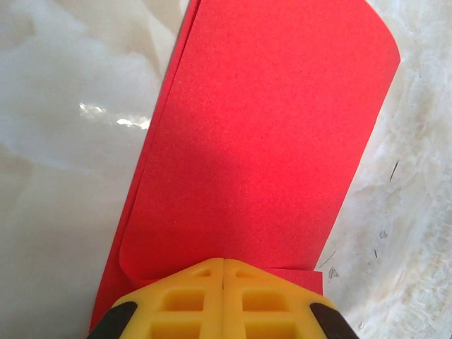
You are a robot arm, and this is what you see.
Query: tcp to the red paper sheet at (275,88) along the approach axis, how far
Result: Estimated 0.021 m.
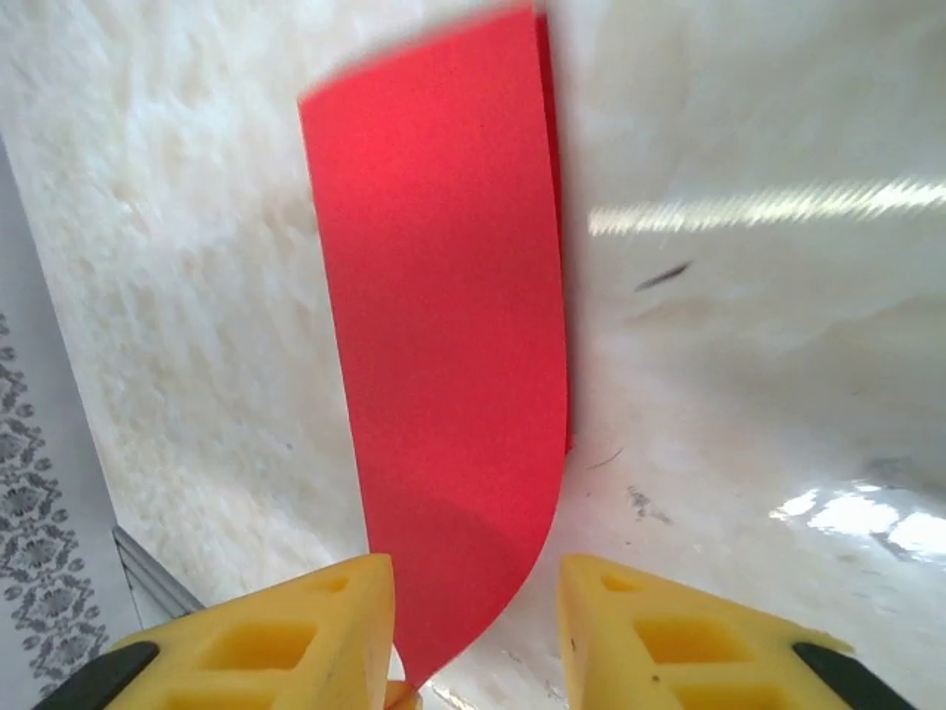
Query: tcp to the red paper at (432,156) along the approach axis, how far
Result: Estimated 0.093 m.
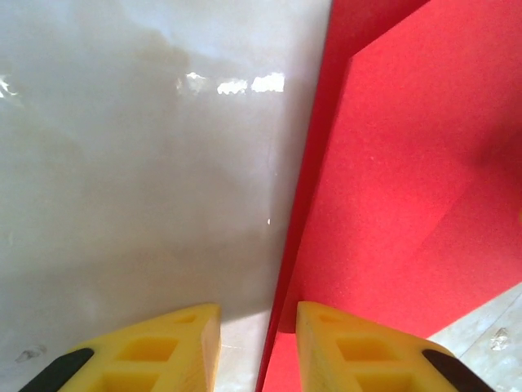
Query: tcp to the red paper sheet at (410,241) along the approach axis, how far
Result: Estimated 0.022 m.
